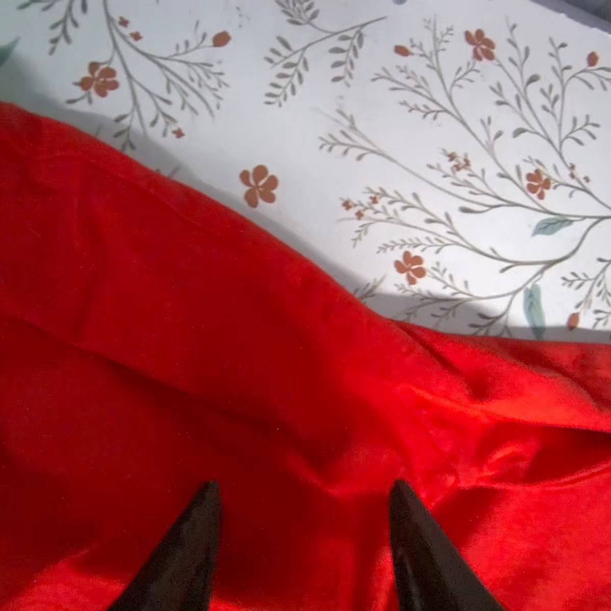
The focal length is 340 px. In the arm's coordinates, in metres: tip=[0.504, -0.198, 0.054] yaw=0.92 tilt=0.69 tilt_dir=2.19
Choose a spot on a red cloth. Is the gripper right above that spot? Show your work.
Red cloth: pixel (79, 349)
Where the gripper would land: (282, 479)
Error right in the picture: about -0.064 m
Error up in the picture: about 0.041 m
Picture right, in the arm's axes = (cos(yaw), sin(yaw)) = (cos(0.92), sin(0.92)) = (0.606, 0.796)
Picture up, in the arm's axes = (-sin(yaw), cos(yaw)) = (-0.796, 0.606)
Move = error right * picture right + error up * picture up = -0.064 * (0.606, 0.796) + 0.041 * (-0.796, 0.606) = (-0.071, -0.026) m
Target = tip + move = (0.504, -0.198) + (-0.071, -0.026) = (0.433, -0.224) m
Length of the move = sqrt((-0.071)^2 + (-0.026)^2) = 0.076 m
Lined up (within 0.02 m)? 0.076 >= 0.02, so no
